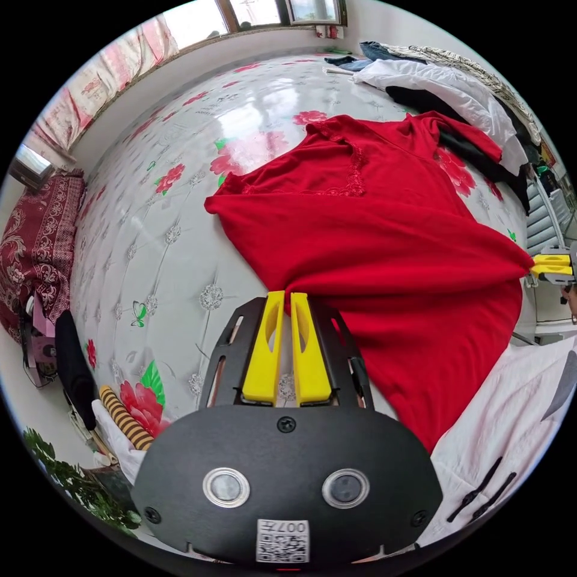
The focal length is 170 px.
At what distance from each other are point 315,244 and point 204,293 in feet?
0.433

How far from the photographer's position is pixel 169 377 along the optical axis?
0.166 meters

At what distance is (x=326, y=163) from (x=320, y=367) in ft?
0.766

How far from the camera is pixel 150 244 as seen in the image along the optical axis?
20.3 centimetres

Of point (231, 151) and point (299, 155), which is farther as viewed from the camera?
point (231, 151)

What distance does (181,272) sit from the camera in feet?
0.607

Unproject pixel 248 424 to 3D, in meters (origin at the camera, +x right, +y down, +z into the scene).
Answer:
(-0.014, 0.044, 0.045)

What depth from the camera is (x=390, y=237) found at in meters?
0.153

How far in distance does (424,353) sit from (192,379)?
0.850 ft

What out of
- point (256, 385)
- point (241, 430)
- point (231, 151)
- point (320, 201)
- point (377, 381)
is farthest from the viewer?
point (231, 151)

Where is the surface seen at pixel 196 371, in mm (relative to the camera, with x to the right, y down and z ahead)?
(-107, 90, 164)

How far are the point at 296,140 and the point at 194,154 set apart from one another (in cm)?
20.0

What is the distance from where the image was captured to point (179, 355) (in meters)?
0.169

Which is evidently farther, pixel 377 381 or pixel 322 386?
pixel 377 381

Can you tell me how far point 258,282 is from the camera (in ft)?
0.559

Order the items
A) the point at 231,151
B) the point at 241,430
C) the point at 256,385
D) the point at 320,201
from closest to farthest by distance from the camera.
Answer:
1. the point at 241,430
2. the point at 256,385
3. the point at 320,201
4. the point at 231,151

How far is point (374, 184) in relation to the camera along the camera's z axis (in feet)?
0.545

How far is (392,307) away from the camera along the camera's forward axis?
15.3 centimetres

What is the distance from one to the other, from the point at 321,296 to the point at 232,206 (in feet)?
0.474

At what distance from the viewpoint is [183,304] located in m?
0.178

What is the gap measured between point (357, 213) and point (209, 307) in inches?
7.45

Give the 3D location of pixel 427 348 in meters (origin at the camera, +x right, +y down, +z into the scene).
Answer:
(0.143, 0.057, 0.134)
